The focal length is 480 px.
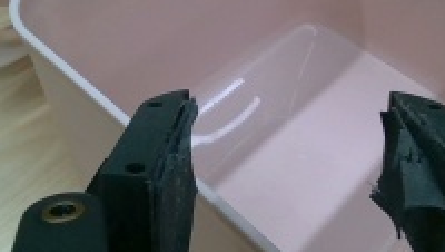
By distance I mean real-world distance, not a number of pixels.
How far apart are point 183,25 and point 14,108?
12.0cm

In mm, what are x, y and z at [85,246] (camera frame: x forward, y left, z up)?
(65, 18, -16)

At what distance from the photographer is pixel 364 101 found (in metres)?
0.306

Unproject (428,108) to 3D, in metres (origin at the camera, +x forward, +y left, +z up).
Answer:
(0.095, -0.042, 0.004)

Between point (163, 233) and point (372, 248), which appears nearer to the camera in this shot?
point (163, 233)

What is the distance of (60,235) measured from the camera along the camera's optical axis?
6.7cm

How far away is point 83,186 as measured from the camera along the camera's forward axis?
26.4 centimetres

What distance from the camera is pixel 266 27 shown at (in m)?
0.313

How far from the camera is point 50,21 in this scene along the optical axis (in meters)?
0.182

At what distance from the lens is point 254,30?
1.003 feet

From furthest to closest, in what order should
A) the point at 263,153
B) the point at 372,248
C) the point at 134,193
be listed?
1. the point at 263,153
2. the point at 372,248
3. the point at 134,193

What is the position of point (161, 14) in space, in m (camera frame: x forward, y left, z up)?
(0.232, 0.029, 0.053)

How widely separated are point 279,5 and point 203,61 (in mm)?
67

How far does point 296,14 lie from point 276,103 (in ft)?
0.238

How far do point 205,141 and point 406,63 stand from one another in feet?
0.477

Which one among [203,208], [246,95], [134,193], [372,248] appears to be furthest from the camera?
[246,95]

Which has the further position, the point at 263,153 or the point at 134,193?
the point at 263,153

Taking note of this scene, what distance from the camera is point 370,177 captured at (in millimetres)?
272

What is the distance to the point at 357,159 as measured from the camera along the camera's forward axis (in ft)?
0.917

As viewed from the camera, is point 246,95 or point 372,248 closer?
point 372,248

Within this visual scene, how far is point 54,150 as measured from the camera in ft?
0.909

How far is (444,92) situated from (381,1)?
0.072 m
